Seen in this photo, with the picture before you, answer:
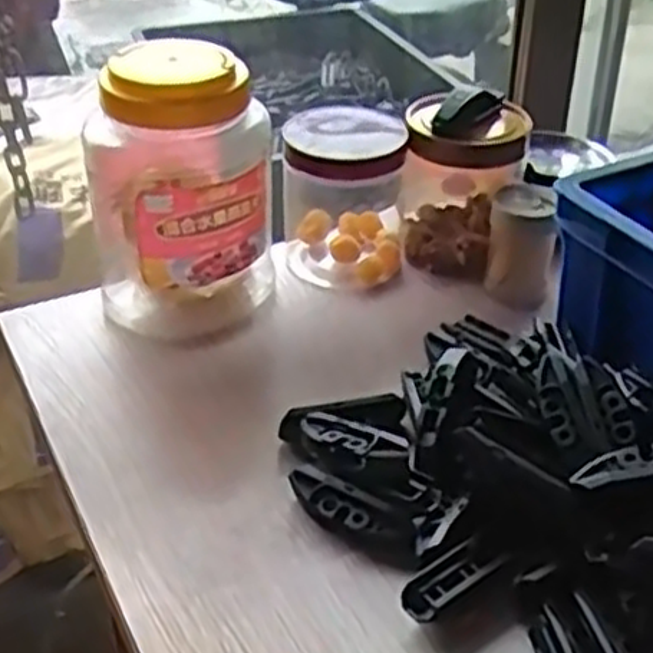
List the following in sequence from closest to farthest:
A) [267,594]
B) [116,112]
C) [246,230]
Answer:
[267,594] → [116,112] → [246,230]

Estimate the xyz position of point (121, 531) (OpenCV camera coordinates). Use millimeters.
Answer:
(-104, 104, 485)

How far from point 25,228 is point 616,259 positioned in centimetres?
78.5

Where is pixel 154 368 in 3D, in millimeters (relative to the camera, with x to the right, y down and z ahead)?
(-105, 25, 585)

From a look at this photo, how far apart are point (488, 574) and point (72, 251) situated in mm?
808

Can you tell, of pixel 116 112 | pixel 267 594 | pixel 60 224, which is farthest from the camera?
pixel 60 224

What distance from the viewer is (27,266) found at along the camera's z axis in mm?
1104

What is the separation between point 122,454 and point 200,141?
186 millimetres

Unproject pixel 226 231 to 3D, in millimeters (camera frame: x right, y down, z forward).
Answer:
(-62, -58, 585)

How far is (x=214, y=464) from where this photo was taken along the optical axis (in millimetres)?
536

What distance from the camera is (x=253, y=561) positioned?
1.544ft

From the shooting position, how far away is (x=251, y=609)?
1.471ft

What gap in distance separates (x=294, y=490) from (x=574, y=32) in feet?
1.955

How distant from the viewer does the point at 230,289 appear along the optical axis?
62.8 cm

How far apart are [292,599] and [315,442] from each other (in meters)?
0.085

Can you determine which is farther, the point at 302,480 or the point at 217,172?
the point at 217,172

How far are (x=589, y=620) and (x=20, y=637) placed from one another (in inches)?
37.67

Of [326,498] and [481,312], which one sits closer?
[326,498]

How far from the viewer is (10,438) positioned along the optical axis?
123.4cm

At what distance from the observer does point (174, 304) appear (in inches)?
24.20

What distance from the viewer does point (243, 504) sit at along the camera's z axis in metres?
0.503

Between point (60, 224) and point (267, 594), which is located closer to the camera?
point (267, 594)

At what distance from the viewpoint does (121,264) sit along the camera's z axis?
0.645 m
